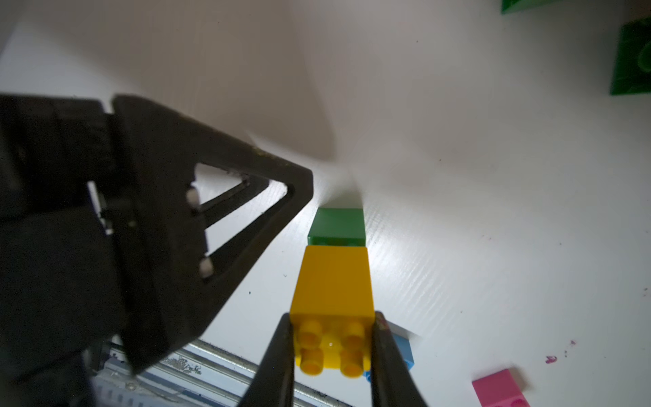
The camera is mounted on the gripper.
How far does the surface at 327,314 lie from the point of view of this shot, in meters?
0.083 meters
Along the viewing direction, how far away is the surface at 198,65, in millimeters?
130 millimeters
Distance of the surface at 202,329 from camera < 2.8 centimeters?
No
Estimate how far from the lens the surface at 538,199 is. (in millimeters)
144 millimeters
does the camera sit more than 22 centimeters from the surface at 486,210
No
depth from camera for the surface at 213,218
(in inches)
4.4 inches
